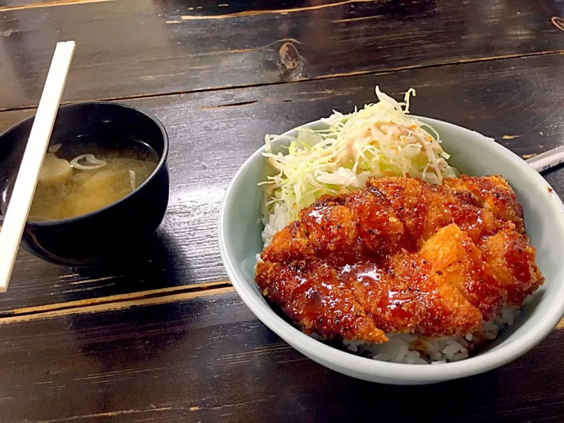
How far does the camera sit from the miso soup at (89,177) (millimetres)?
426mm
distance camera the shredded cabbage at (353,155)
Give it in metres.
0.424m
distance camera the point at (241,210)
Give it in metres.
0.400m
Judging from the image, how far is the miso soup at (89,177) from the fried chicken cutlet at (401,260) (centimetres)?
19.3cm
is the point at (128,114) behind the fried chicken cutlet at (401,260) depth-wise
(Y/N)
Y
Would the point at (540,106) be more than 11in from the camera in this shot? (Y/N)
Y
